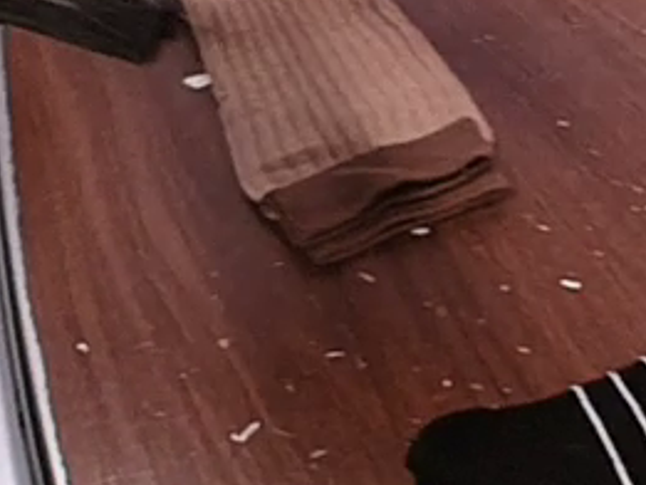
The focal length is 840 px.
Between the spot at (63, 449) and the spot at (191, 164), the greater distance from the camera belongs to the spot at (191, 164).
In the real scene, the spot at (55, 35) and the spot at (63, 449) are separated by 12.7 cm, point to point.
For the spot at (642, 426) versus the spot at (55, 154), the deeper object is the spot at (55, 154).
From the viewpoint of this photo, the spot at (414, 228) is 26.3 cm away.
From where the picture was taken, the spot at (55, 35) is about 15.1 cm away.
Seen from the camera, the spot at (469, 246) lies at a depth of 25.4 cm.
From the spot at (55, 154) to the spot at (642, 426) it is 24.1 cm.
